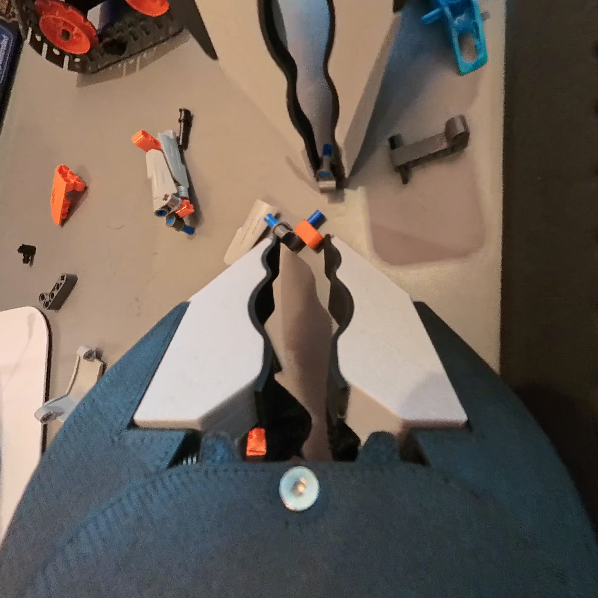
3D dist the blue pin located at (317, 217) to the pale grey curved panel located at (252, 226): 3.6 cm
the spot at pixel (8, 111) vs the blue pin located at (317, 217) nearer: the blue pin located at (317, 217)
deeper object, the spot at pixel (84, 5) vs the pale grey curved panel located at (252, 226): the spot at pixel (84, 5)
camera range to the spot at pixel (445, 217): 13.2 cm
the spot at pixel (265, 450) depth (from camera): 15.6 cm
